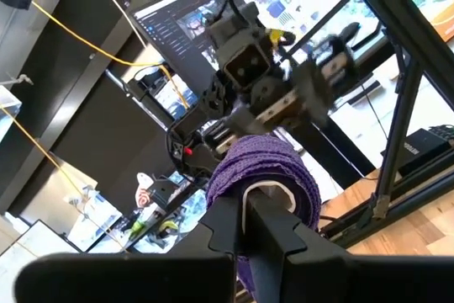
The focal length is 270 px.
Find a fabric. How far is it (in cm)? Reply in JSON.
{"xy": [263, 160], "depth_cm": 10.3}
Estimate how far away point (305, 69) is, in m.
0.284
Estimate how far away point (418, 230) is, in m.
0.461
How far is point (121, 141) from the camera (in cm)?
343.7
